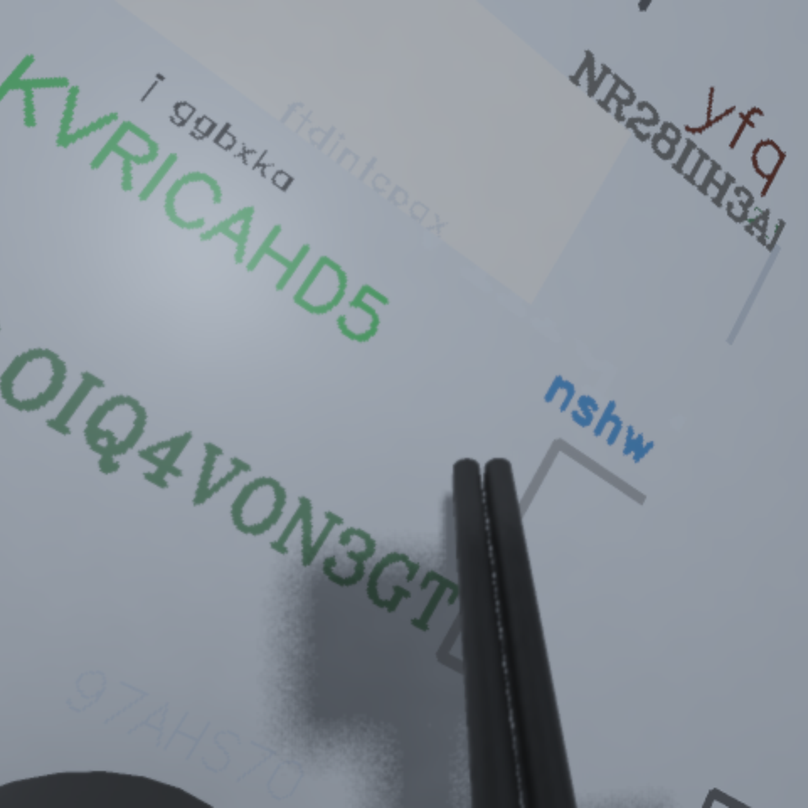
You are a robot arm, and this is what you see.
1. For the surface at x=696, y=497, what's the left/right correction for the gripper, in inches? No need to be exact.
Best guess: 3 inches to the right.
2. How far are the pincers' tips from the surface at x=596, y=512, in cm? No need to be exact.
About 6 centimetres straight-line.
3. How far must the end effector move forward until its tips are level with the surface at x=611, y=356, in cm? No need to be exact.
5 centimetres ahead.
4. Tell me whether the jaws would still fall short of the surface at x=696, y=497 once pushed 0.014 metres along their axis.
yes
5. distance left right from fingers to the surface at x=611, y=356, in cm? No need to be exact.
Estimate: 4 centimetres to the right.
